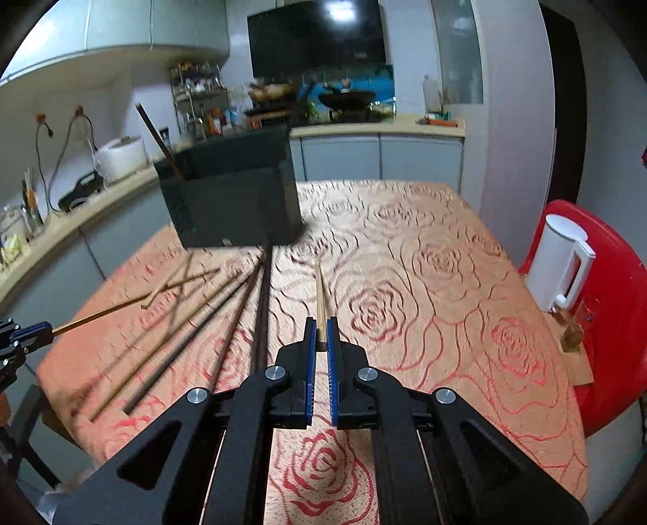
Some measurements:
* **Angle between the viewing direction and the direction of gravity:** 55 deg
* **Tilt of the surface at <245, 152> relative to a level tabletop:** 90 deg
